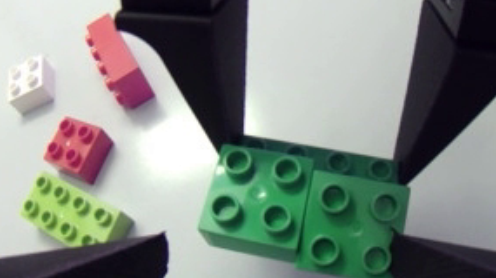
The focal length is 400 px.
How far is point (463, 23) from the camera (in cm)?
9.5
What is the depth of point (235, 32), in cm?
13.0
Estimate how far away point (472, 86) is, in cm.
10.4
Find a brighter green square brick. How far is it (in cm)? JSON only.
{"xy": [253, 211], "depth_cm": 12.0}
